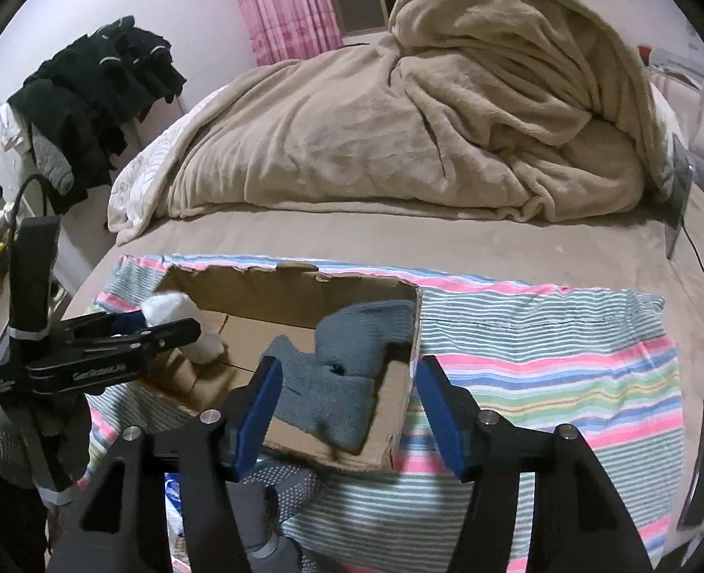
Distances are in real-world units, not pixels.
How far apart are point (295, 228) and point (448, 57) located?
0.341 m

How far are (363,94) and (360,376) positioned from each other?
1.218ft

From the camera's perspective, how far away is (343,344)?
193 mm

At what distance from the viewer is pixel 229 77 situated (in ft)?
6.237

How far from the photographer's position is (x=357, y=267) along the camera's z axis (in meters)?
0.336

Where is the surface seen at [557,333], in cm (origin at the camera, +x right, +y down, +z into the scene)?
(18.5, 4.2, 20.7)

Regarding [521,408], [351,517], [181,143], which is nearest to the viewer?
[351,517]

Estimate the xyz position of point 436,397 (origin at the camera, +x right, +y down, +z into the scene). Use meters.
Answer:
(0.030, 0.039, 0.093)

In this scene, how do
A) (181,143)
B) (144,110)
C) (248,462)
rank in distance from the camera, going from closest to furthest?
(248,462) < (181,143) < (144,110)

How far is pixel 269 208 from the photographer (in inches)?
18.67

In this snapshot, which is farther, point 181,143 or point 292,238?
point 181,143

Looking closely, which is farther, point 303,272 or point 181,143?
point 181,143

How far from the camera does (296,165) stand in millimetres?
397

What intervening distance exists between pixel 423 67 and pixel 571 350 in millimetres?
391

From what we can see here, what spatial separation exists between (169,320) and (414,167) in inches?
12.83

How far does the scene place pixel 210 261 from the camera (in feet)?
1.124

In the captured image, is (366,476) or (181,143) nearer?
(366,476)

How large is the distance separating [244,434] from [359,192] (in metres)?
0.377

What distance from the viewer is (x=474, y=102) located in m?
0.280

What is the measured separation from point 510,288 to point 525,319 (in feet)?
0.108

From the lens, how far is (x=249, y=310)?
26.7cm

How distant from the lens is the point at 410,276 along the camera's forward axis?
280mm

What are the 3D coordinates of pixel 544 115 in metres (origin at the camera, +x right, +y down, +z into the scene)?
(0.244, -0.215, 0.252)
